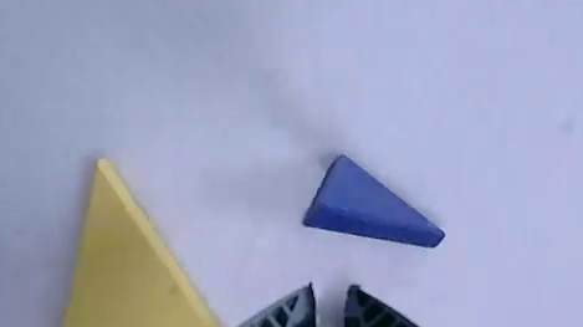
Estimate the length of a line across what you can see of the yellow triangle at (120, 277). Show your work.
Actual size ≈ 4.0 cm
Opposite edges: (65, 314), (165, 247)
Size in pixels = √((165 - 65)² + (314 - 247)²) = 120 px
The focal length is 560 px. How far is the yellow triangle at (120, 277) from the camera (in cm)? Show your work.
Depth = focal length · actual size / size in pixels = 560 · 4.0 / 120 = 18.7 cm
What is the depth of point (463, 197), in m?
0.204
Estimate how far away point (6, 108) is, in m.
0.187
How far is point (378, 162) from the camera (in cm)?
20.0
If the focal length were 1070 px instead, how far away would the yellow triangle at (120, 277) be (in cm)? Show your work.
Depth = focal length · actual size / size in pixels = 1070 · 4.0 / 120 = 35.7 cm
